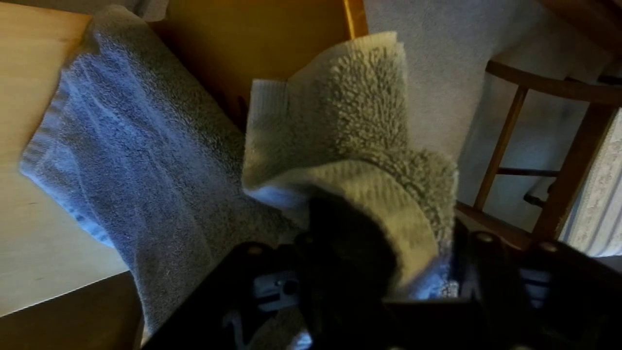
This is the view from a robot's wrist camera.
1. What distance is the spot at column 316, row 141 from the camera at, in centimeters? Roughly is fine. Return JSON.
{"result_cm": 16}
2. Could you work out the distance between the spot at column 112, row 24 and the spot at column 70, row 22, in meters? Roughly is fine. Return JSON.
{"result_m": 0.11}
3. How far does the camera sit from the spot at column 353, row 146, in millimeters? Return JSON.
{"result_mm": 143}
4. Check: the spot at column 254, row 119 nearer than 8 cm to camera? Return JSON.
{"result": false}
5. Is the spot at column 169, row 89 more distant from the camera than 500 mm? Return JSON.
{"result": false}
